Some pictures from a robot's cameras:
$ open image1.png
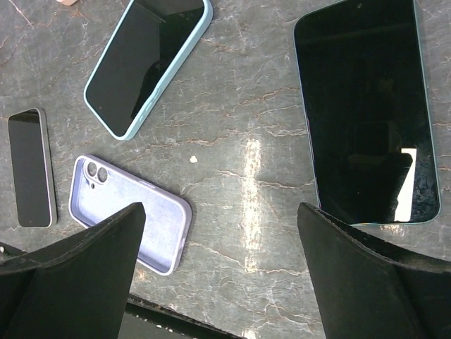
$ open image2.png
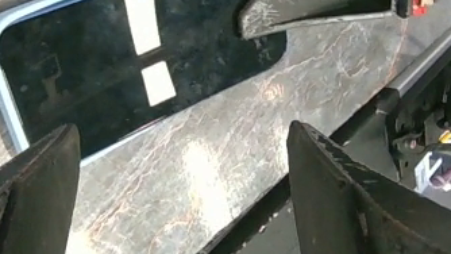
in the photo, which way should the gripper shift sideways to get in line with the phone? left
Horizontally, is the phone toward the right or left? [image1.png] left
